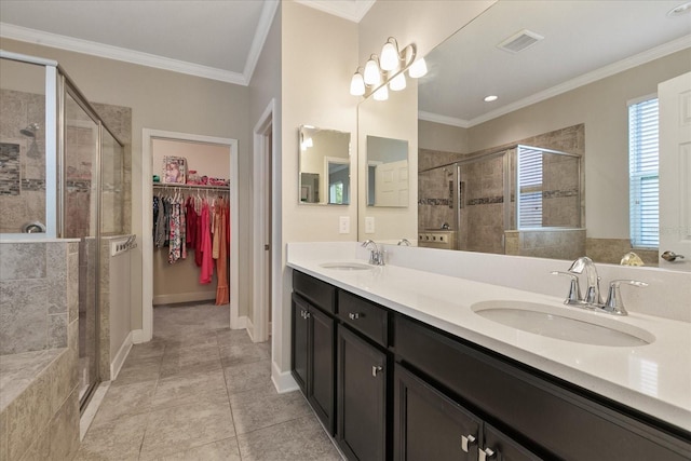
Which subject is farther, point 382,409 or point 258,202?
point 258,202

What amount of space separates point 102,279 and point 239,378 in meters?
1.22

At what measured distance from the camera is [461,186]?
5.14ft

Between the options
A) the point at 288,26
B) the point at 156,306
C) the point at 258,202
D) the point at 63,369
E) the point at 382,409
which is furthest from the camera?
the point at 156,306

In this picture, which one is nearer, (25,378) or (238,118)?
(25,378)

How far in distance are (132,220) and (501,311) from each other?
326 cm

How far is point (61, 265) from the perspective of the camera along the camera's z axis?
1476 mm

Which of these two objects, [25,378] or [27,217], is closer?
[25,378]

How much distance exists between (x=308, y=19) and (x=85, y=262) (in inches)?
88.1

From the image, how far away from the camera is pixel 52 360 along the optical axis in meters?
1.36

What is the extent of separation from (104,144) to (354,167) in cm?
201

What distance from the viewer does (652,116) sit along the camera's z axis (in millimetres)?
886

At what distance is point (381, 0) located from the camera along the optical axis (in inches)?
84.8

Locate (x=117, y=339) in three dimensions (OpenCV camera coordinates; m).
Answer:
(-1.81, 0.87, 2.45)

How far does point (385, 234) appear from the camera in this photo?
2.15m

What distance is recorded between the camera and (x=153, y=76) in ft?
10.1

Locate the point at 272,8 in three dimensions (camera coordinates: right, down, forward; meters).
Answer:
(-0.55, -1.67, 2.31)

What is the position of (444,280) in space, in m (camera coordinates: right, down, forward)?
(0.47, 0.23, 1.46)

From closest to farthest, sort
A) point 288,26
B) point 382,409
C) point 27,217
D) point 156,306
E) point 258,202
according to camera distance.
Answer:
point 382,409 < point 27,217 < point 288,26 < point 258,202 < point 156,306

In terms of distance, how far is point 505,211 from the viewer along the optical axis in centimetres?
133

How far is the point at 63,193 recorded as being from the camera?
162 cm

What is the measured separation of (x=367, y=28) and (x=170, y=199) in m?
3.41

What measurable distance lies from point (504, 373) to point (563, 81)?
1038mm
